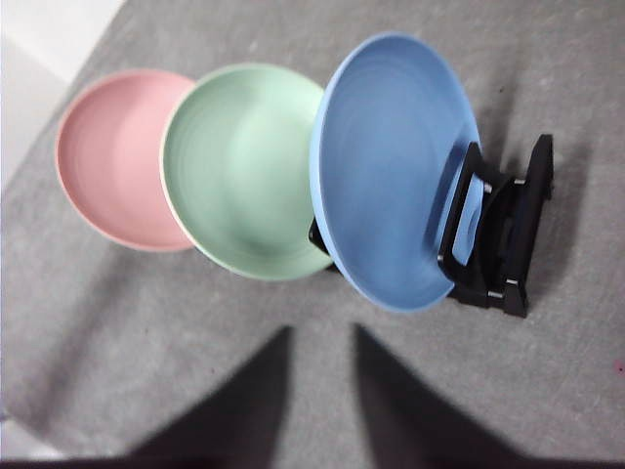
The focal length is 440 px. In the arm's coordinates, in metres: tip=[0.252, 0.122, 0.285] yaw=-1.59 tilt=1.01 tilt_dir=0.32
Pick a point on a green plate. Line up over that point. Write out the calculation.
Green plate: pixel (237, 136)
Spot straight below the gripper: (487, 443)
Gap right in the image ~ -0.157 m
Gap up in the image ~ 0.257 m
Image right, in the arm's axes = (cos(yaw), sin(yaw)) = (cos(-1.59), sin(-1.59)) = (-0.019, -1.000)
Image up, in the arm's axes = (-sin(yaw), cos(yaw)) = (1.000, -0.019)
Move = gap right * image right + gap up * image up = -0.157 * (-0.019, -1.000) + 0.257 * (1.000, -0.019) = (0.260, 0.152) m
New position = tip + move = (0.252, 0.122) + (0.260, 0.152) = (0.512, 0.274) m
Length of the move = sqrt(0.260**2 + 0.152**2) = 0.301 m
Already lined up (within 0.02 m)? 0.301 >= 0.02, so no
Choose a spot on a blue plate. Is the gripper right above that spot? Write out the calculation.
Blue plate: pixel (395, 127)
Spot straight below the gripper: (487, 443)
Gap right in the image ~ -0.006 m
Gap up in the image ~ 0.202 m
Image right, in the arm's axes = (cos(yaw), sin(yaw)) = (cos(-1.59), sin(-1.59)) = (-0.019, -1.000)
Image up, in the arm's axes = (-sin(yaw), cos(yaw)) = (1.000, -0.019)
Move = gap right * image right + gap up * image up = -0.006 * (-0.019, -1.000) + 0.202 * (1.000, -0.019) = (0.202, 0.002) m
New position = tip + move = (0.252, 0.122) + (0.202, 0.002) = (0.454, 0.124) m
Length of the move = sqrt(0.202**2 + 0.002**2) = 0.202 m
Lined up (within 0.02 m)? 0.202 >= 0.02, so no
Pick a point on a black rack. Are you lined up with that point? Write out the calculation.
Black rack: pixel (493, 277)
Spot straight below the gripper: (487, 443)
Gap right in the image ~ 0.031 m
Gap up in the image ~ 0.116 m
Image right, in the arm's axes = (cos(yaw), sin(yaw)) = (cos(-1.59), sin(-1.59)) = (-0.019, -1.000)
Image up, in the arm's axes = (-sin(yaw), cos(yaw)) = (1.000, -0.019)
Move = gap right * image right + gap up * image up = 0.031 * (-0.019, -1.000) + 0.116 * (1.000, -0.019) = (0.115, -0.033) m
New position = tip + move = (0.252, 0.122) + (0.115, -0.033) = (0.367, 0.089) m
Length of the move = sqrt(0.115**2 + (-0.033)**2) = 0.120 m
Lined up (within 0.02 m)? 0.120 >= 0.02, so no
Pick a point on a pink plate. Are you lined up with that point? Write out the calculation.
Pink plate: pixel (111, 129)
Spot straight below the gripper: (487, 443)
Gap right in the image ~ -0.310 m
Gap up in the image ~ 0.307 m
Image right, in the arm's axes = (cos(yaw), sin(yaw)) = (cos(-1.59), sin(-1.59)) = (-0.019, -1.000)
Image up, in the arm's axes = (-sin(yaw), cos(yaw)) = (1.000, -0.019)
Move = gap right * image right + gap up * image up = -0.310 * (-0.019, -1.000) + 0.307 * (1.000, -0.019) = (0.313, 0.304) m
New position = tip + move = (0.252, 0.122) + (0.313, 0.304) = (0.565, 0.426) m
Length of the move = sqrt(0.313**2 + 0.304**2) = 0.436 m
Lined up (within 0.02 m)? 0.436 >= 0.02, so no
